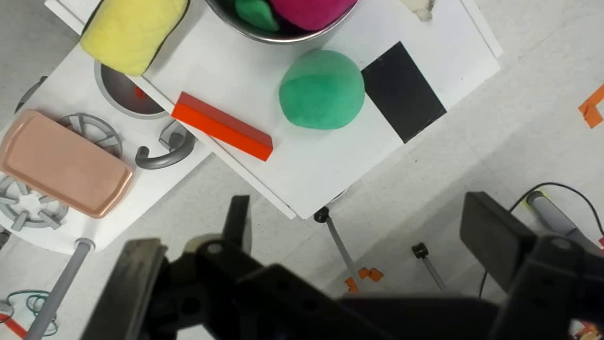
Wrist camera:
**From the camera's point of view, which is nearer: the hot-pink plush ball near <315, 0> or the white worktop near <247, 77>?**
Pretty sure it's the hot-pink plush ball.

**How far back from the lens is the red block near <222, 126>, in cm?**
The depth is 32.3 centimeters.

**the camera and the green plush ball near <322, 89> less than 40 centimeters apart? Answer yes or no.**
Yes

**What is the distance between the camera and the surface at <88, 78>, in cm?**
68.2 centimeters from the camera.

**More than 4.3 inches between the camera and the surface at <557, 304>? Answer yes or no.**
No

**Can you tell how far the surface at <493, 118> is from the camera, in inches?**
The camera is 48.5 inches from the surface at <493, 118>.

